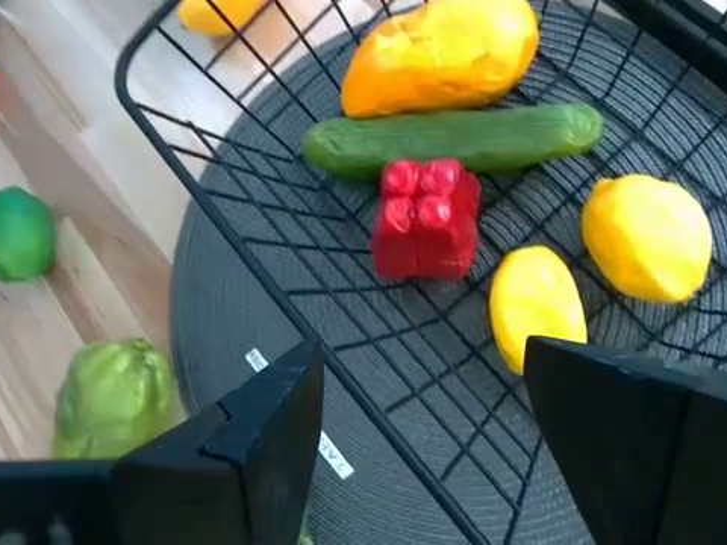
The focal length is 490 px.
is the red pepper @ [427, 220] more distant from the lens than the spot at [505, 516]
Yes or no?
no

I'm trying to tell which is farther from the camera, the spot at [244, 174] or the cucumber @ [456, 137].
The spot at [244, 174] lies farther out.

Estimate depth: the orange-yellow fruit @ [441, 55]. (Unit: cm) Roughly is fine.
About 26 cm.

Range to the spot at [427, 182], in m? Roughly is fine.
Depth: 0.24 m.

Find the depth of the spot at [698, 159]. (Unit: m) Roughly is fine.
The camera is 0.26 m from the spot at [698, 159].

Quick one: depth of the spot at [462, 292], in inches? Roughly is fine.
It's 11 in away.

